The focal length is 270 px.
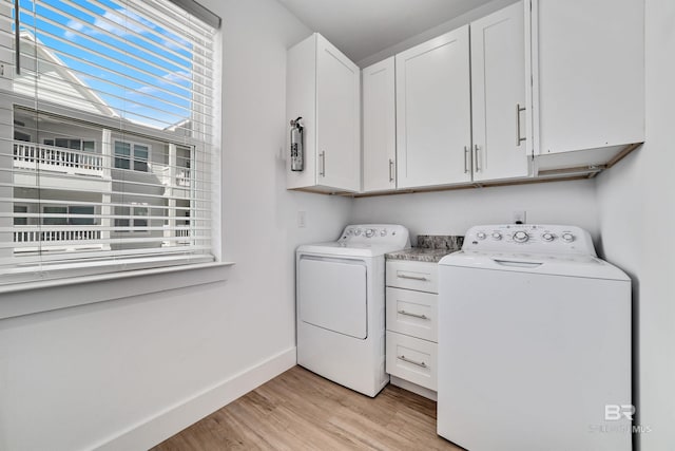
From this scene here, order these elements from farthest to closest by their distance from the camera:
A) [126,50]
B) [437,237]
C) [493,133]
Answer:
1. [437,237]
2. [493,133]
3. [126,50]

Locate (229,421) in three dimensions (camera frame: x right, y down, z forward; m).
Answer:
(-0.59, 1.08, 1.48)

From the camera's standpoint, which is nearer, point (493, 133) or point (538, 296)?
point (538, 296)

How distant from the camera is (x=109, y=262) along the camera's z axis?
1204 millimetres

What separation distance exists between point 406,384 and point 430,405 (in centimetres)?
19

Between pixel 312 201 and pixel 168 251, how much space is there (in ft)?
3.72

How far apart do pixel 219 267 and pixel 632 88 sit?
2041 mm

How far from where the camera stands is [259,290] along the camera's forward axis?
1836 millimetres

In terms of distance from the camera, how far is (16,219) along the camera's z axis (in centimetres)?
102

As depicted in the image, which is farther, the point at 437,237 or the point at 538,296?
the point at 437,237

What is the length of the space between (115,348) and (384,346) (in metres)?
1.46

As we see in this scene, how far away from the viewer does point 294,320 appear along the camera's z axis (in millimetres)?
2094

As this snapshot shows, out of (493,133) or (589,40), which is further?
(493,133)

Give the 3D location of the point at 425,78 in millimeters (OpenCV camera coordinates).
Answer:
(618, -1029, 1888)

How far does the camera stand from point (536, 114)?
47.9 inches

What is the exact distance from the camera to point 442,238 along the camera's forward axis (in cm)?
217

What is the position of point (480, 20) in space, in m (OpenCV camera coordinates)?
(0.89, -1.27, 1.67)

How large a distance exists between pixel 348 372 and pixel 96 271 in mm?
1496

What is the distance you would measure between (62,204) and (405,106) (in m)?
2.00

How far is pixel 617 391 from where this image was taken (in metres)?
1.00

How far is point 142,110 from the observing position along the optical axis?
134cm

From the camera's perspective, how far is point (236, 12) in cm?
167

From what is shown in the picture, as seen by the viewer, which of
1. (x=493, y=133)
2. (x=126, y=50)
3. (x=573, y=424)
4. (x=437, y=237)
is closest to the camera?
(x=573, y=424)
